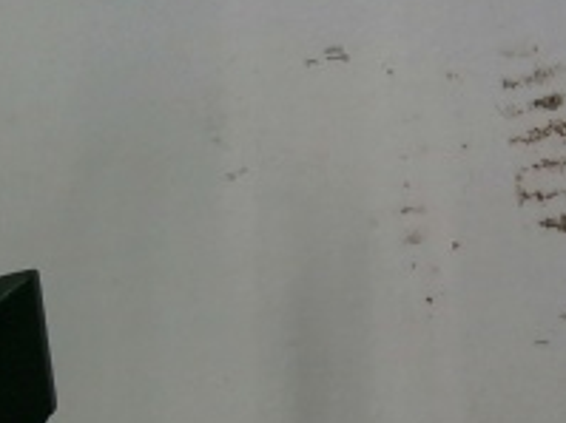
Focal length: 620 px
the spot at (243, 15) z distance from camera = 24 centimeters.
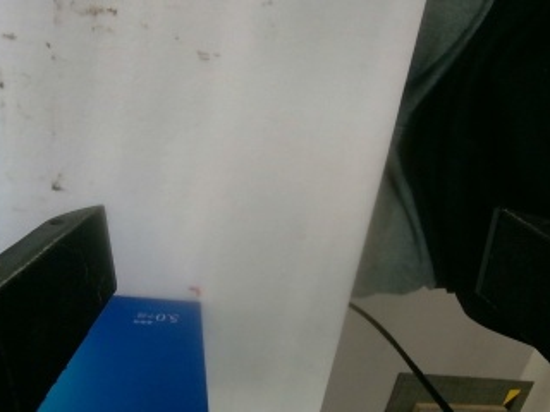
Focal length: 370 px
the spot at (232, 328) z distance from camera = 34 centimeters.
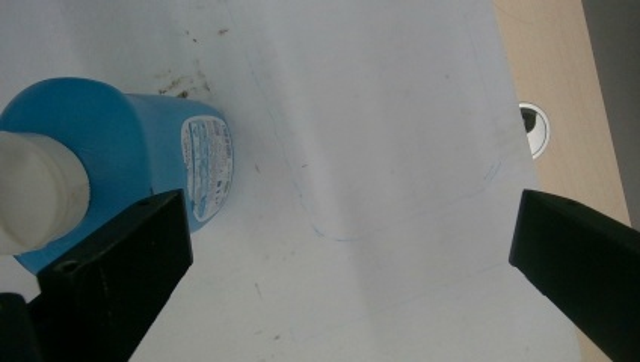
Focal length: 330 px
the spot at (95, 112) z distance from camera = 12 centimeters.
